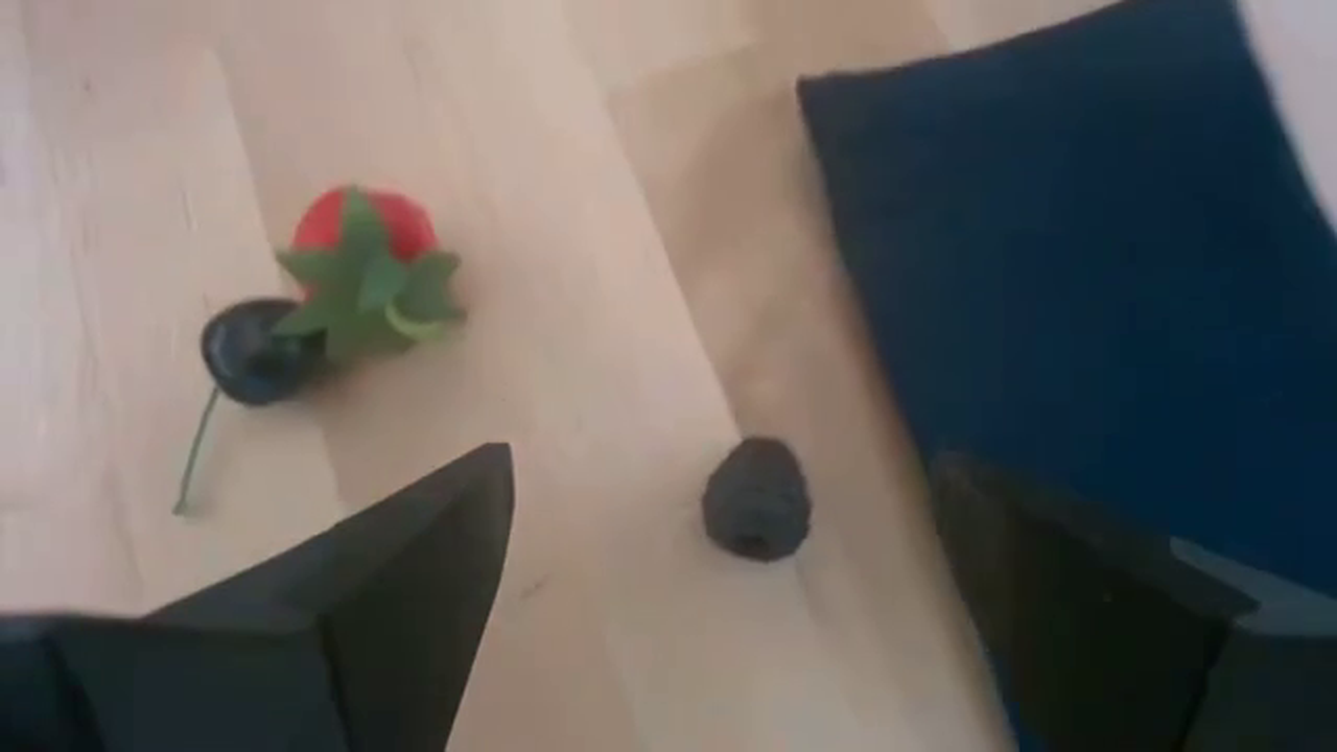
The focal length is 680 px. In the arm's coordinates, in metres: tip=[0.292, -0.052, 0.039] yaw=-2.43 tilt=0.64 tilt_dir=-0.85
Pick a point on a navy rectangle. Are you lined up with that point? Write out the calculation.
Navy rectangle: at (1066, 270)
Spot straight below the gripper: (717, 505)
Error right in the image ≈ 0.078 m
Error up in the image ≈ 0.051 m
Image right, in the arm's axes = (cos(yaw), sin(yaw)) = (cos(-2.43), sin(-2.43)) = (-0.757, -0.653)
Image up, in the arm's axes = (-sin(yaw), cos(yaw)) = (0.653, -0.757)
Move = error right · image right + error up · image up = 0.078 · (-0.757, -0.653) + 0.051 · (0.653, -0.757) = (-0.026, -0.090) m
Goal = tip + move = (0.292, -0.052) + (-0.026, -0.090) = (0.266, -0.142) m
Length of the move = √((-0.026)² + (-0.090)²) = 0.094 m
Lined up (within 0.02 m)? 0.094 ≥ 0.02, so no
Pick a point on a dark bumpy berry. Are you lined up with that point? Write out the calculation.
Dark bumpy berry: at (753, 500)
Spot straight below the gripper: (717, 505)
Error right in the image ≈ 0.007 m
Error up in the image ≈ 0.001 m
Image right, in the arm's axes = (cos(yaw), sin(yaw)) = (cos(-2.43), sin(-2.43)) = (-0.757, -0.653)
Image up, in the arm's axes = (-sin(yaw), cos(yaw)) = (0.653, -0.757)
Move = error right · image right + error up · image up = 0.007 · (-0.757, -0.653) + 0.001 · (0.653, -0.757) = (-0.005, -0.005) m
Goal = tip + move = (0.292, -0.052) + (-0.005, -0.005) = (0.287, -0.057) m
Length of the move = √((-0.005)² + (-0.005)²) = 0.007 m
Lined up (within 0.02 m)? 0.007 < 0.02, so yes
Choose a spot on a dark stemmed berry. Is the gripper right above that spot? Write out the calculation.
Dark stemmed berry: at (255, 347)
Spot straight below the gripper: (717, 505)
Error right in the image ≈ -0.095 m
Error up in the image ≈ 0.031 m
Image right, in the arm's axes = (cos(yaw), sin(yaw)) = (cos(-2.43), sin(-2.43)) = (-0.757, -0.653)
Image up, in the arm's axes = (-sin(yaw), cos(yaw)) = (0.653, -0.757)
Move = error right · image right + error up · image up = -0.095 · (-0.757, -0.653) + 0.031 · (0.653, -0.757) = (0.092, 0.039) m
Goal = tip + move = (0.292, -0.052) + (0.092, 0.039) = (0.384, -0.013) m
Length of the move = √(0.092² + 0.039²) = 0.100 m
Lined up (within 0.02 m)? 0.100 ≥ 0.02, so no
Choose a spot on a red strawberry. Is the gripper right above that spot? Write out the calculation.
Red strawberry: at (362, 247)
Spot straight below the gripper: (717, 505)
Error right in the image ≈ -0.072 m
Error up in the image ≈ 0.049 m
Image right, in the arm's axes = (cos(yaw), sin(yaw)) = (cos(-2.43), sin(-2.43)) = (-0.757, -0.653)
Image up, in the arm's axes = (-sin(yaw), cos(yaw)) = (0.653, -0.757)
Move = error right · image right + error up · image up = -0.072 · (-0.757, -0.653) + 0.049 · (0.653, -0.757) = (0.087, 0.010) m
Goal = tip + move = (0.292, -0.052) + (0.087, 0.010) = (0.379, -0.042) m
Length of the move = √(0.087² + 0.010²) = 0.088 m
Lined up (within 0.02 m)? 0.088 ≥ 0.02, so no
